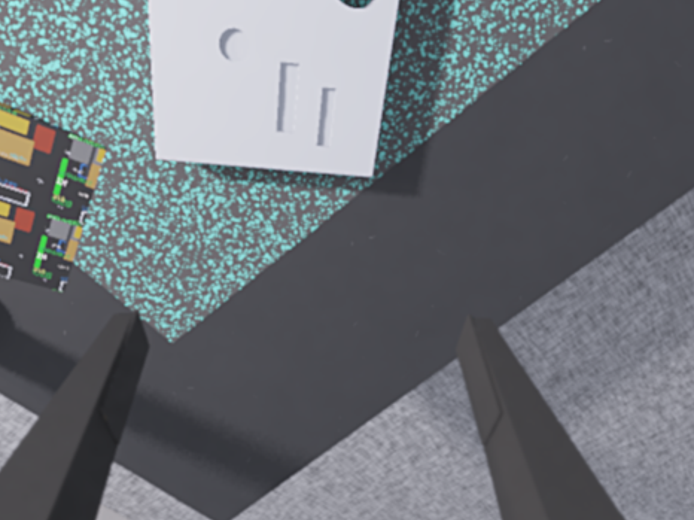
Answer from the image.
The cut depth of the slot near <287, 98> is 0.005 meters.
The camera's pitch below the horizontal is 65°.
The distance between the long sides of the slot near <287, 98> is 0.014 meters.
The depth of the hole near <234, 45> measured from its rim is 0.004 meters.
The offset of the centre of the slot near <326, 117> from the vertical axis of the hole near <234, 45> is 0.079 meters.
